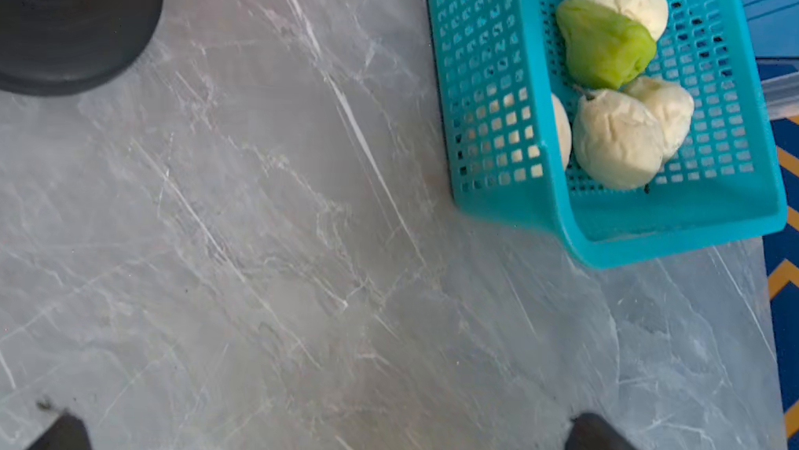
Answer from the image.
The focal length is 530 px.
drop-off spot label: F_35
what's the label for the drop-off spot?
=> F_35
Please say whether the point near (617, 142) lies to the right of the robot's hand.
=> yep
what is distance of the point near (617, 142) to the camera
In inches, please. No need to be exact. Just the number.
=> 17
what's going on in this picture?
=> a teal plastic basket holding a green item and some pale round items sits on a grey marbled surface, with part of a dark round object in the top left corner.
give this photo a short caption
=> plastic basket on a marbled surface
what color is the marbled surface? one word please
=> grey
For this image, determine the depth of the teal basket near (657, 246). In inches, please. No need to be exact. Just the number.
=> 13
Please say if the teal basket near (657, 246) is on the left or right of the tool.
=> right
